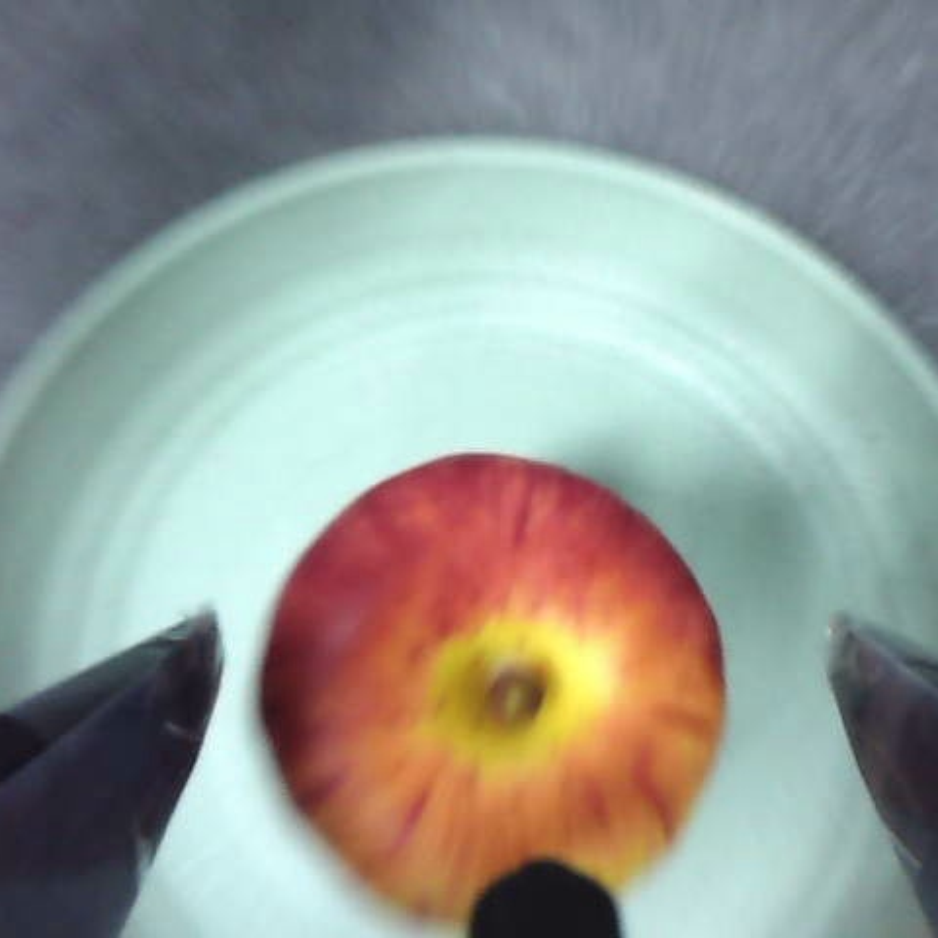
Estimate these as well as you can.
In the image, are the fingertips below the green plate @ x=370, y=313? Yes.
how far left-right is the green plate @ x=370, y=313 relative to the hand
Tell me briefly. 3 cm to the left, roughly.
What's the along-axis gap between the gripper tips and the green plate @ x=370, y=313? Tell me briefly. Roughly 7 cm.
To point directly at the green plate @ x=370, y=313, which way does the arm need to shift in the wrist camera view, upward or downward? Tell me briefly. Go up.
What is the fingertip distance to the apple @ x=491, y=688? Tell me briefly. 2 cm.
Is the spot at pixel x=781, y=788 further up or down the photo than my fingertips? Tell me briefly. The spot at pixel x=781, y=788 is further down in the photo.
